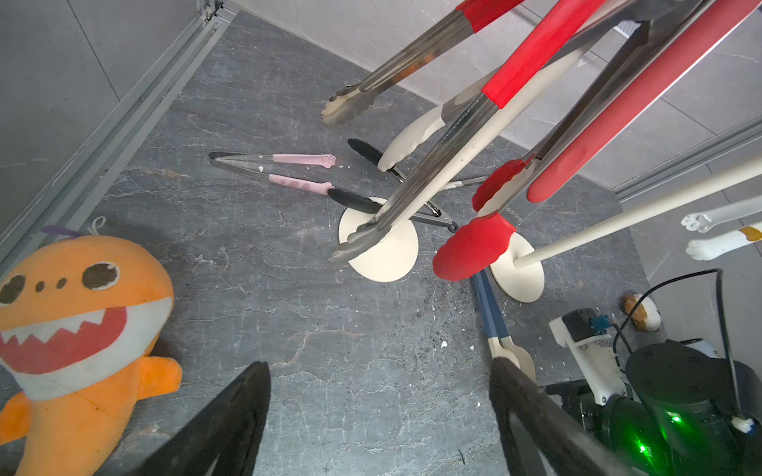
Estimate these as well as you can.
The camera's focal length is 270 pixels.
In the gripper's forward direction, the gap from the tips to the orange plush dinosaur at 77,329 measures 3.4 in.
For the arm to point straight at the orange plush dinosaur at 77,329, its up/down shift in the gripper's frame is 2.8 in down.
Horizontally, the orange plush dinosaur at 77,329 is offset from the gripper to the left.
